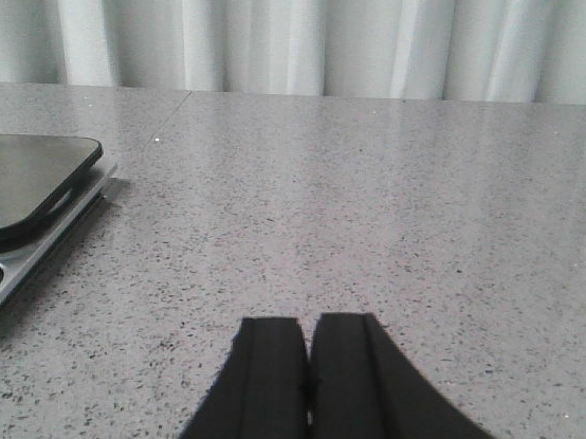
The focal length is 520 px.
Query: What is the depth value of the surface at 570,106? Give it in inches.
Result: That's 26.4 inches.
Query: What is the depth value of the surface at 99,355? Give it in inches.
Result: That's 9.2 inches.
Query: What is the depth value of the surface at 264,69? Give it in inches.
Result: That's 27.7 inches.
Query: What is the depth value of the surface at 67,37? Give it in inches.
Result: That's 26.4 inches.
